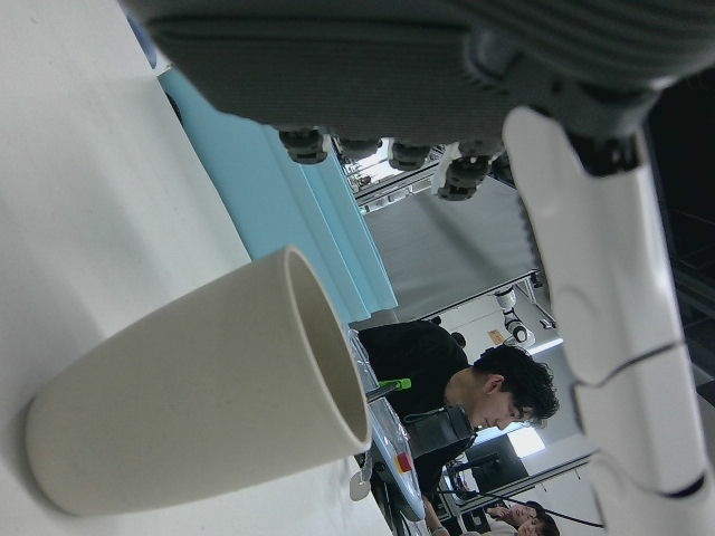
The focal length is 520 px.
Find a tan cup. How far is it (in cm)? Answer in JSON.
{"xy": [229, 391], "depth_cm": 15.3}
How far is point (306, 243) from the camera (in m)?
0.528
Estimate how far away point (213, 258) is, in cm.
42.4
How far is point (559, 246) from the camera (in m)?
0.078
